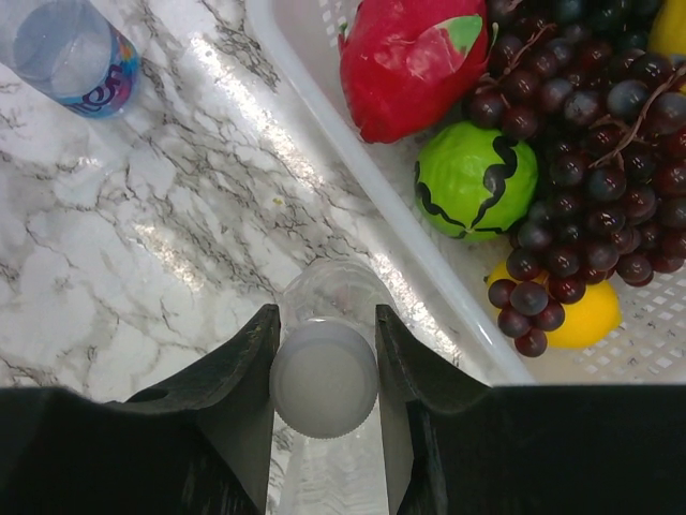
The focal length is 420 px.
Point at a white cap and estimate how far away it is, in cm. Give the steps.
Position in the image: (325, 376)
Endpoints: (299, 432), (351, 328)
Apparent size = √((351 - 299)² + (432 - 328)²) = 116 px
True size ≈ 3.2 cm
Distance from the camera = focal length × true size / apparent size = 420 × 3.2 / 116 = 11.6 cm
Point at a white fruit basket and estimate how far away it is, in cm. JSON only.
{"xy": [296, 31], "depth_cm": 26.0}
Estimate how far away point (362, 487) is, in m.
0.353
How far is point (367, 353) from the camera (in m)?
0.119
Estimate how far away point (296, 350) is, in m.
0.115
